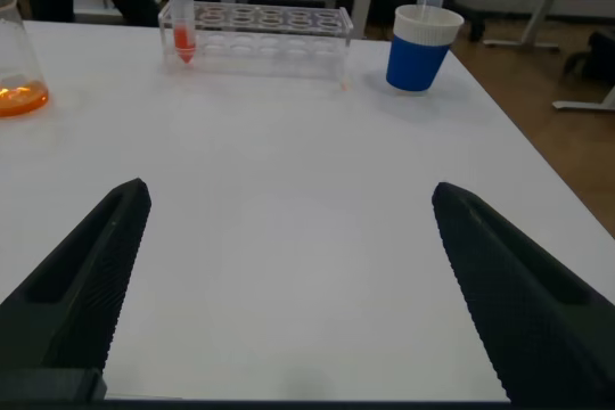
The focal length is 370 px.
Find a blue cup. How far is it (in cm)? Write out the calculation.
Location: (427, 24)
Edges: (392, 44), (446, 52)
Size in pixels = √((446 - 392)² + (52 - 44)²) = 55 px
Actual size ≈ 6.4 cm
Distance from the camera = focal length · actual size / size in pixels = 370 · 6.4 / 55 = 43.1 cm
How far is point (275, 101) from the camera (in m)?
0.458
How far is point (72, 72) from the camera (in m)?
0.492
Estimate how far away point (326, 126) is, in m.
0.421
